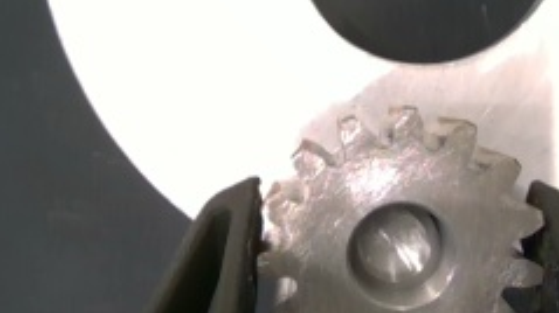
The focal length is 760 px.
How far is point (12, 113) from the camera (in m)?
0.15
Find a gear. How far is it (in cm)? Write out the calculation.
Pixel: (398, 220)
Edge pixels: (268, 243), (518, 254)
Span in the image = sqrt((518 - 268)^2 + (254 - 243)^2) = 250 px
Actual span: about 3.7 cm
Distance = focal length * actual span / span in the image = 760 * 3.7 / 250 = 11.2 cm
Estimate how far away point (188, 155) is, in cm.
14.6
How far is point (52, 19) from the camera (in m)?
0.15
